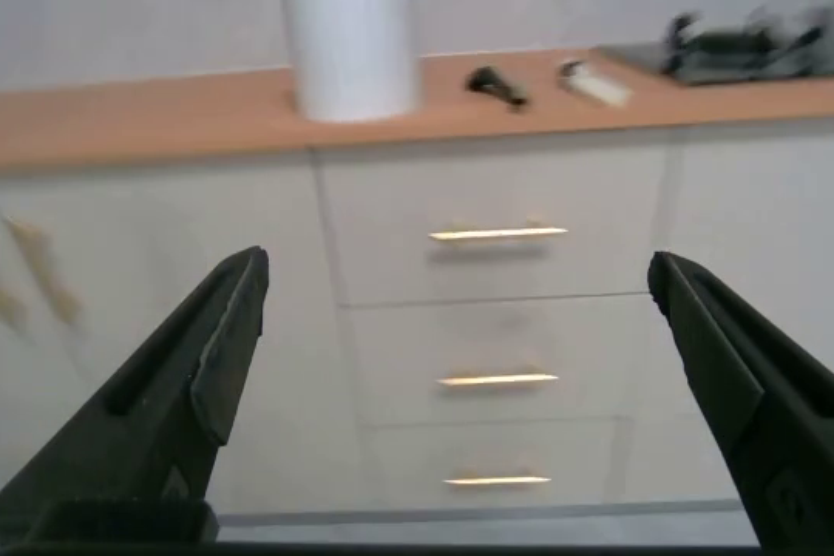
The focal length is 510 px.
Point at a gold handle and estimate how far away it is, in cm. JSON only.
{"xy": [31, 238], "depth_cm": 61.4}
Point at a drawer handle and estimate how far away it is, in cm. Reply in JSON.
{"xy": [518, 479], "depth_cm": 85.6}
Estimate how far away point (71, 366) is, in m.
0.730
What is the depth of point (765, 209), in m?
0.605
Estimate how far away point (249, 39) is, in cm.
100.5
